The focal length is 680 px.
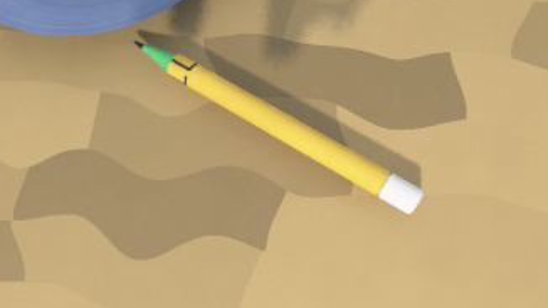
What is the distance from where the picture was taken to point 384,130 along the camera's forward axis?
28.1 centimetres

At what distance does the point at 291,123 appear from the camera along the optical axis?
0.27 m

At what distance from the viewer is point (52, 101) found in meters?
0.29

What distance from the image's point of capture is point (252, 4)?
31.0cm

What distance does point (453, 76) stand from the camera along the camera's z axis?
28.9 centimetres

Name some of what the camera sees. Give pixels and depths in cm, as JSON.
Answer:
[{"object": "pen", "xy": [289, 130], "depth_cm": 27.2}]

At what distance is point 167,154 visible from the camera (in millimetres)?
281

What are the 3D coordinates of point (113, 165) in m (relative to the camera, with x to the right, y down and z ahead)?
(-0.067, 0.005, 0.280)

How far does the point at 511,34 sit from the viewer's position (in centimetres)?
29.6

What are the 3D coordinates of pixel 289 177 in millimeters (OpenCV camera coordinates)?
(6, 9, 274)

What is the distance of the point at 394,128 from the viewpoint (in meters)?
0.28
